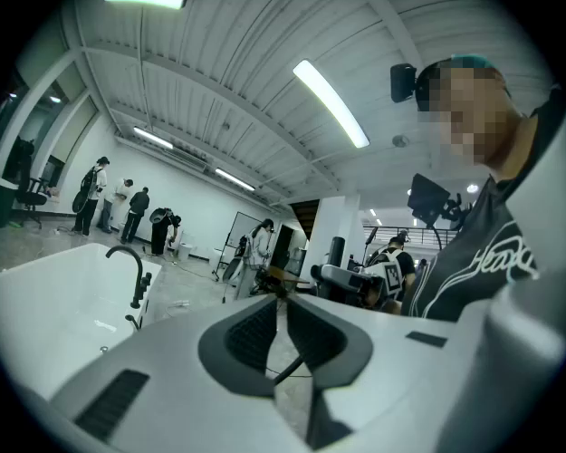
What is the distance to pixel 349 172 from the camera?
236.9cm

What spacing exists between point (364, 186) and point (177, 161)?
4.755 metres

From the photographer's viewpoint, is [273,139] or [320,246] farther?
[320,246]

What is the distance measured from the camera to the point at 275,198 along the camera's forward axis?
463.0 centimetres

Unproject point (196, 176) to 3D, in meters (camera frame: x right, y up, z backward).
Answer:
(-2.678, 1.574, -3.711)

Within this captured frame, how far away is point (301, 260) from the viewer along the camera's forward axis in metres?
4.144

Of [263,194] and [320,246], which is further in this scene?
[263,194]

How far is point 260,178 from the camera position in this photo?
3.440 metres

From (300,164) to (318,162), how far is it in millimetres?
445

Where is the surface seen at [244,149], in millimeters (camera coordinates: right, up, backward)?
(-810, 1621, -2575)

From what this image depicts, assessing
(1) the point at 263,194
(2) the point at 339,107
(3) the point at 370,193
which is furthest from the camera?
(1) the point at 263,194

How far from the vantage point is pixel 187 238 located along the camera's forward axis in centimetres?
345.3

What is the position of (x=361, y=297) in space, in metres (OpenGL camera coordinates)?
(0.137, -0.123, -0.202)

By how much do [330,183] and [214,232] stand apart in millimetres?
3655

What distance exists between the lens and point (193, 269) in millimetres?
2745

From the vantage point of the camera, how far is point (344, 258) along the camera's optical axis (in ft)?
7.145

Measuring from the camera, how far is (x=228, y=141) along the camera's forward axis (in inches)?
95.81

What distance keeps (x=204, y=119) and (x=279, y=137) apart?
1.481 metres

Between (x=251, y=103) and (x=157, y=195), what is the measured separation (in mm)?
3600

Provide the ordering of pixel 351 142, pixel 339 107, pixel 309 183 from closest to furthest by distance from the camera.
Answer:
pixel 339 107, pixel 351 142, pixel 309 183

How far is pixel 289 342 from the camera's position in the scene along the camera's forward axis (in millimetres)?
1357

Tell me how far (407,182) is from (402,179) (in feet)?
0.373

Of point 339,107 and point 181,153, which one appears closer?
point 339,107
